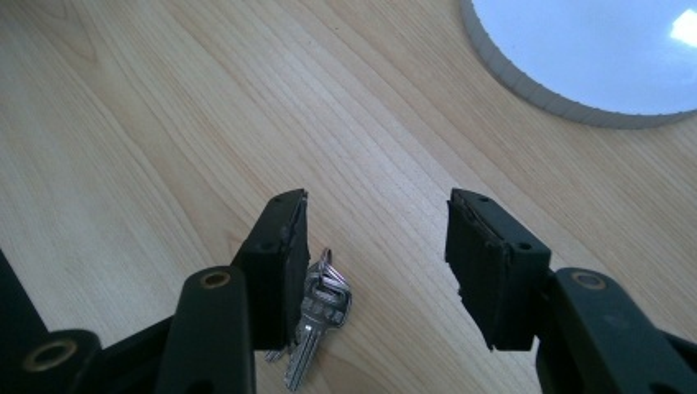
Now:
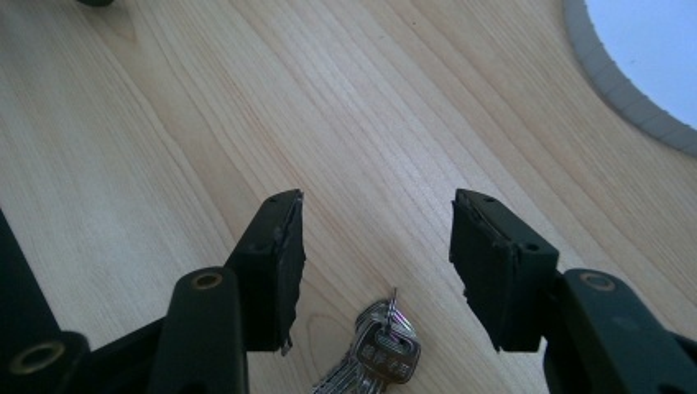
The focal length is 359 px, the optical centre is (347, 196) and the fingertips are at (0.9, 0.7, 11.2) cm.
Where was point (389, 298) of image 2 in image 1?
[321, 255]
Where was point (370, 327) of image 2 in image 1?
[309, 284]
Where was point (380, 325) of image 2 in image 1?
[316, 280]
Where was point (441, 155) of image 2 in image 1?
[364, 136]
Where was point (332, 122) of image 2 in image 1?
[271, 116]
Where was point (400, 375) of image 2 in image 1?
[336, 320]
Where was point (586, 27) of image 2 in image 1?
[475, 21]
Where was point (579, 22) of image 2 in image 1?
[470, 17]
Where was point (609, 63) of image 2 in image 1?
[494, 48]
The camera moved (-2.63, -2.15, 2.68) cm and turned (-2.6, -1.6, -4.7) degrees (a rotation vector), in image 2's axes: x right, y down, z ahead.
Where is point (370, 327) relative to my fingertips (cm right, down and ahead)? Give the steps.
Match in image 1: (309, 284)
Lens distortion: small
With the camera's turn undone = (309, 284) rotated by (2.6, 1.6, 4.7) degrees = (313, 264)
Shift in y = 264 - 327 = -63 px
Pixels from centre = 264 - 196 = 68 px
Depth = (focal length * move down - pixels from centre * move ahead) / shift = (359 * (-2.15) - 68 * 2.68) / (-63) = (-771.85 - 182.24) / (-63) = -954.09 / (-63) = 15.1 cm
Right of the camera = (x - centre x) * depth / focal length = (370 - 347) * 15.1 / 359 = 1.0 cm
Down from the camera = (y - centre y) * depth / focal length = (327 - 196) * 15.1 / 359 = 5.5 cm
From the fingertips = (right, down, depth) - fingertips = (1.0, 5.5, 15.1) - (0.9, 0.7, 11.2) = (0.1, 4.8, 3.9) cm
Is that point where the fingertips would close? no
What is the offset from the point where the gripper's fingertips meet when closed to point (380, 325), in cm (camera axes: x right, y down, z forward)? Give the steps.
Match in image 1: (316, 280)
Lens distortion: small
With the camera's turn undone = (316, 280) rotated by (2.6, 1.6, 4.7) degrees = (320, 260)
Shift in y = 260 - 325 = -65 px
Pixels from centre = 260 - 196 = 64 px
Depth = (focal length * move down - pixels from centre * move ahead) / shift = (359 * (-2.15) - 64 * 2.68) / (-65) = (-771.85 - 171.52) / (-65) = -943.37 / (-65) = 14.5 cm
Right of the camera = (x - centre x) * depth / focal length = (380 - 347) * 14.5 / 359 = 1.3 cm
Down from the camera = (y - centre y) * depth / focal length = (325 - 196) * 14.5 / 359 = 5.2 cm
From the fingertips = (right, down, depth) - fingertips = (1.3, 5.2, 14.5) - (0.9, 0.7, 11.2) = (0.4, 4.5, 3.3) cm
Is that point where the fingertips would close? no
